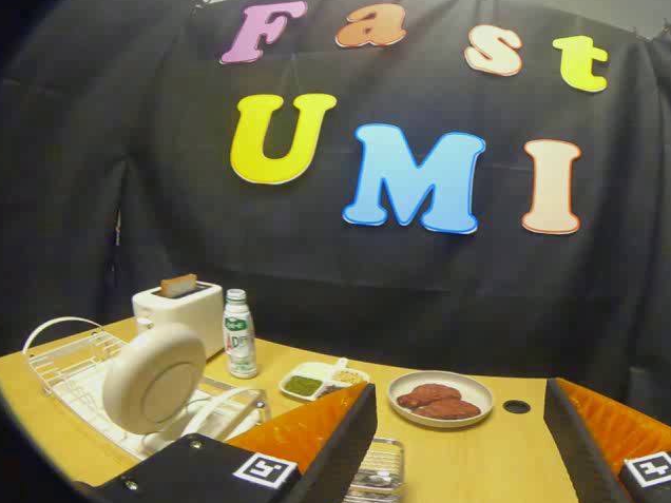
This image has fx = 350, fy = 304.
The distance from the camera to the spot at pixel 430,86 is 82.4 cm.
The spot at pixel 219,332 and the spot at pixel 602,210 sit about 101.6 cm from each other.
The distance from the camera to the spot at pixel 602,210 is 69.8 cm.
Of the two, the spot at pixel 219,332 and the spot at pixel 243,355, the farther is the spot at pixel 219,332.
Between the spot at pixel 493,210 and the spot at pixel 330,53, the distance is 73.1 cm.
